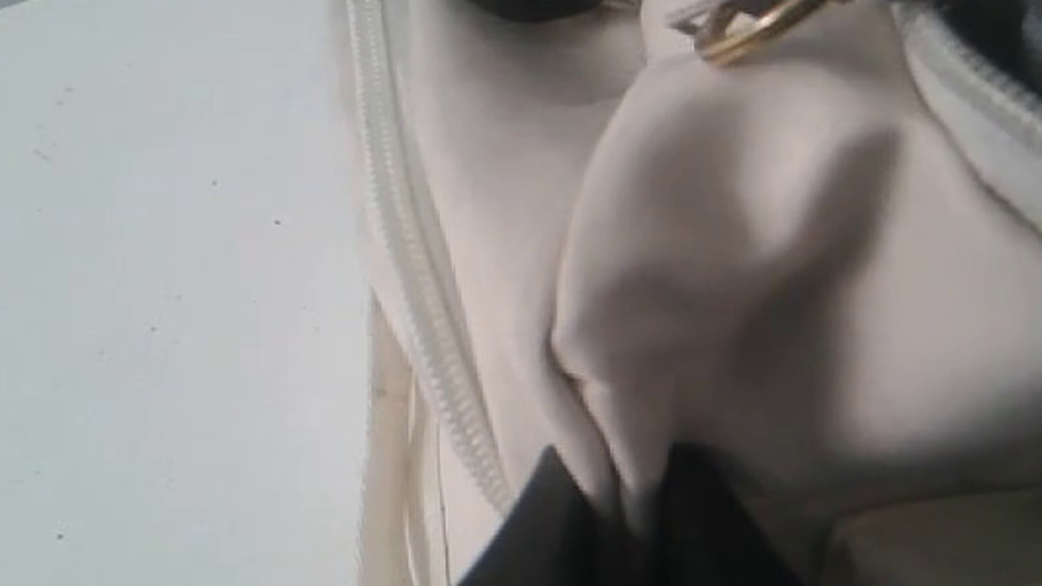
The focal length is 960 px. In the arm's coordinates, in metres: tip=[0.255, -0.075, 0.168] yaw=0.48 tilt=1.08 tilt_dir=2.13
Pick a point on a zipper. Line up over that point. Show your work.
Zipper: pixel (434, 288)
Where the gripper would land: (627, 516)
Error right in the image: about -0.024 m
Error up in the image: about 0.027 m
Image right, in the arm's axes = (cos(yaw), sin(yaw)) = (cos(0.48), sin(0.48)) = (0.887, 0.462)
Image up, in the arm's axes = (-sin(yaw), cos(yaw)) = (-0.462, 0.887)
Move = error right * image right + error up * image up = -0.024 * (0.887, 0.462) + 0.027 * (-0.462, 0.887) = (-0.034, 0.013) m
Goal = tip + move = (0.255, -0.075) + (-0.034, 0.013) = (0.221, -0.062) m
Length of the move = sqrt((-0.034)^2 + 0.013^2) = 0.036 m
Lined up to begin with (within 0.02 m)? 0.036 >= 0.02, so no
